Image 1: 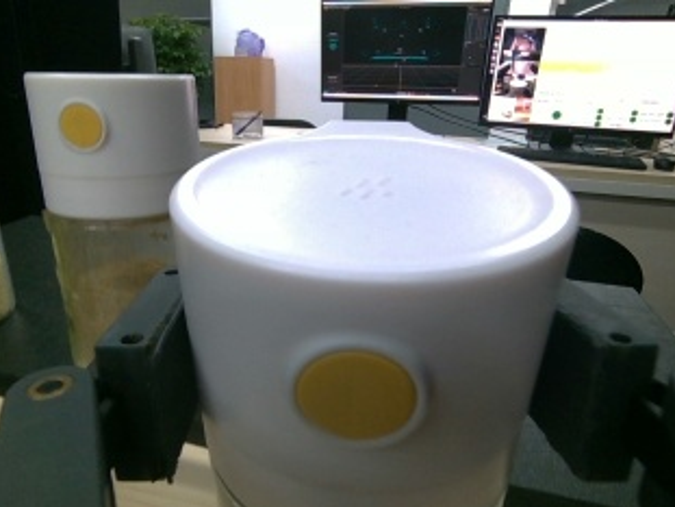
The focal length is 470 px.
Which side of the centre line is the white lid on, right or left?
left
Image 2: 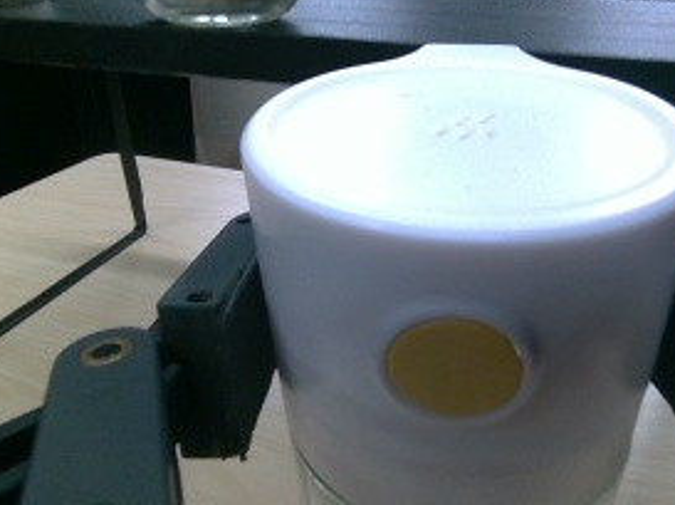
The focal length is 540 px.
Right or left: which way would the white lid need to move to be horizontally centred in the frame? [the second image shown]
left
